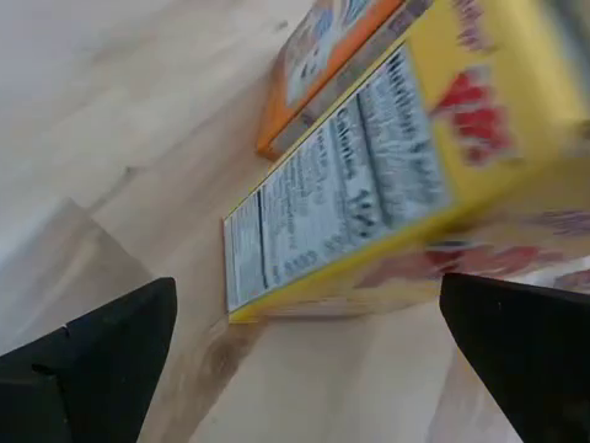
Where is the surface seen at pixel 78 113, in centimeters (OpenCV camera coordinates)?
(-8.2, -4.0, 14.4)

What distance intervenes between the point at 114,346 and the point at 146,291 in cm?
2.1

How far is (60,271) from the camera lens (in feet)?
0.401

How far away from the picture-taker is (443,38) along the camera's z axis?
0.086 m

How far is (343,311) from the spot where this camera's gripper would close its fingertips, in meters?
0.061

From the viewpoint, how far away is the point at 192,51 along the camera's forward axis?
0.187 m

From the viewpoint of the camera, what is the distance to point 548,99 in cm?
6.7

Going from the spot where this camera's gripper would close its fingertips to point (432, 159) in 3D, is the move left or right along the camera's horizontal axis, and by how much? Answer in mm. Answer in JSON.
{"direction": "right", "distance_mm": 24}

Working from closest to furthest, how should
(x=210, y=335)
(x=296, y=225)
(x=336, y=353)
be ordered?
(x=296, y=225)
(x=210, y=335)
(x=336, y=353)

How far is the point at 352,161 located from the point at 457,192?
3.2 cm

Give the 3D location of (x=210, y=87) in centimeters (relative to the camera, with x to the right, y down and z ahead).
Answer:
(-4.0, -6.3, 18.5)

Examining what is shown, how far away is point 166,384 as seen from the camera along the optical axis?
0.127m

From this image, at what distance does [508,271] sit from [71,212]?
5.66 inches

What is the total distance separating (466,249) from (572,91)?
44 mm

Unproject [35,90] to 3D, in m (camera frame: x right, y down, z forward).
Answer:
(-0.095, -0.048, 0.139)

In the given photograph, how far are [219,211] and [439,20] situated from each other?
105 mm

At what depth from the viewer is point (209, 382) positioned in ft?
0.443

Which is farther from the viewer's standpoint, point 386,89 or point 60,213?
point 60,213

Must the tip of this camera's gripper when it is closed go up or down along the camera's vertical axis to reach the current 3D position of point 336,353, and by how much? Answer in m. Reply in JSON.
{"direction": "down", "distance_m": 0.036}

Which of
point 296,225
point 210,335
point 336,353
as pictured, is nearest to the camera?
point 296,225

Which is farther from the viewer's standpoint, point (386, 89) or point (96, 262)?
point (96, 262)

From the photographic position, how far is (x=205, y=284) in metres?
0.147

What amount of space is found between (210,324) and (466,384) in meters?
0.139

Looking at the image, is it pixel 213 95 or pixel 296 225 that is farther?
pixel 213 95

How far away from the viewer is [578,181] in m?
0.073

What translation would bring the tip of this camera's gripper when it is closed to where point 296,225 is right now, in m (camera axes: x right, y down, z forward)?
(-0.003, -0.019, 0.009)

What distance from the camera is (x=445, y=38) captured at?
8.5 cm
